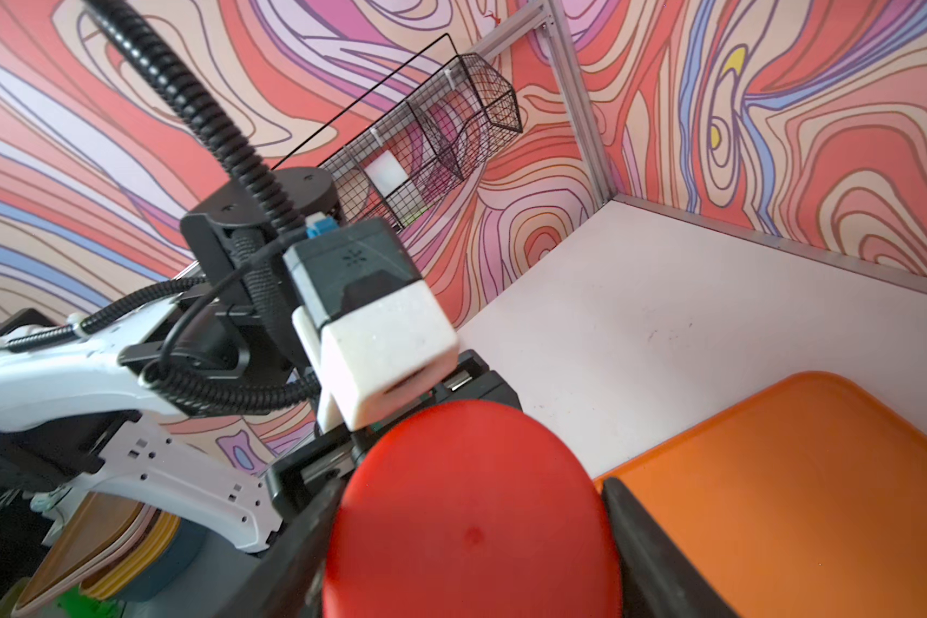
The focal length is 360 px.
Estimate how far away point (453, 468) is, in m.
0.082
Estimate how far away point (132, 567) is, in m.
0.603
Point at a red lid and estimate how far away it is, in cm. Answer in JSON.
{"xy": [472, 528], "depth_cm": 7.5}
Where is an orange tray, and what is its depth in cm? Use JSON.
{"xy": [822, 513], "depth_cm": 32.5}
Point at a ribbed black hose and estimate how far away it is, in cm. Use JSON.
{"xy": [169, 287], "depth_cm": 25.8}
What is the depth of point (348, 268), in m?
0.104
